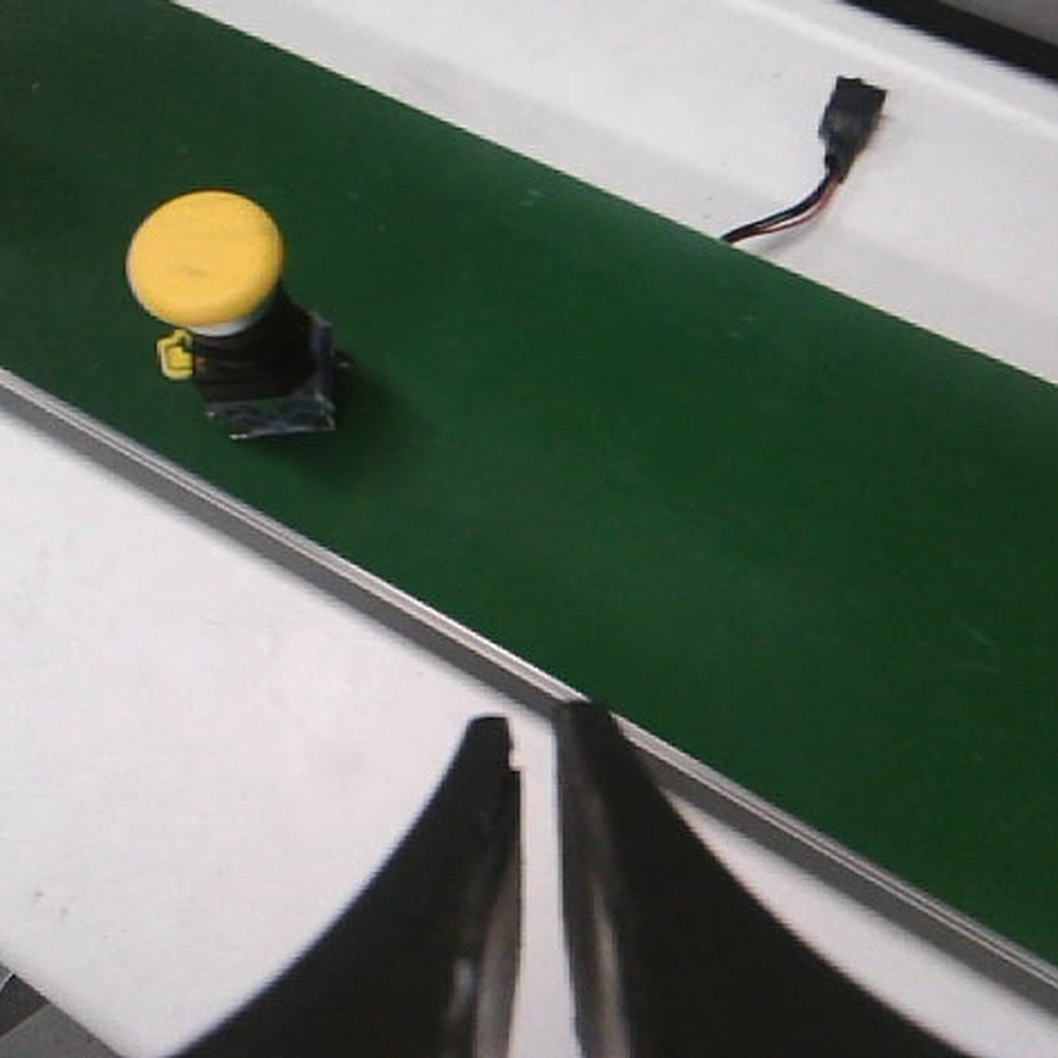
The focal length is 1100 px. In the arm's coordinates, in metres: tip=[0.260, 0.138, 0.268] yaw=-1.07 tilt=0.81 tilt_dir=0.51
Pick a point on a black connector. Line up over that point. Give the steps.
Black connector: at (855, 106)
Going straight down, the gripper lands at: (565, 935)
Error right in the picture ≈ 0.121 m
Error up in the picture ≈ 0.298 m
Picture right, in the arm's axes = (cos(yaw), sin(yaw)) = (cos(-1.07), sin(-1.07)) = (0.480, -0.877)
Picture up, in the arm's axes = (-sin(yaw), cos(yaw)) = (0.877, 0.480)
Move = error right * picture right + error up * picture up = 0.121 * (0.480, -0.877) + 0.298 * (0.877, 0.480) = (0.319, 0.037) m
Goal = tip + move = (0.260, 0.138) + (0.319, 0.037) = (0.579, 0.175) m
Distance to move = sqrt(0.319^2 + 0.037^2) = 0.321 m
Lined up already (within 0.02 m)? 0.321 >= 0.02, so no
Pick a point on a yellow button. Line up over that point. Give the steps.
Yellow button: at (207, 256)
Going straight down, the gripper lands at: (565, 935)
Error right in the picture ≈ -0.080 m
Error up in the picture ≈ 0.147 m
Picture right, in the arm's axes = (cos(yaw), sin(yaw)) = (cos(-1.07), sin(-1.07)) = (0.480, -0.877)
Picture up, in the arm's axes = (-sin(yaw), cos(yaw)) = (0.877, 0.480)
Move = error right * picture right + error up * picture up = -0.080 * (0.480, -0.877) + 0.147 * (0.877, 0.480) = (0.091, 0.141) m
Goal = tip + move = (0.260, 0.138) + (0.091, 0.141) = (0.351, 0.279) m
Distance to move = sqrt(0.091^2 + 0.141^2) = 0.168 m
Lined up already (within 0.02 m)? 0.168 >= 0.02, so no
